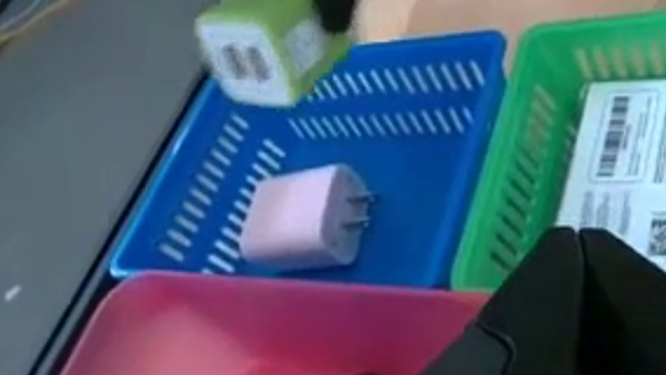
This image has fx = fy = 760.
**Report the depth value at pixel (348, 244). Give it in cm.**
33 cm or so.

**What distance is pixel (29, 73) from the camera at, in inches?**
It's about 119 in away.

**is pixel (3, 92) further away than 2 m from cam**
yes

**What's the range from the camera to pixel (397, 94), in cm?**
33 cm or so.

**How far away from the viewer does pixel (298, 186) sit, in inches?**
It's roughly 13 in from the lens.

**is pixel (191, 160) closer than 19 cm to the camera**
no

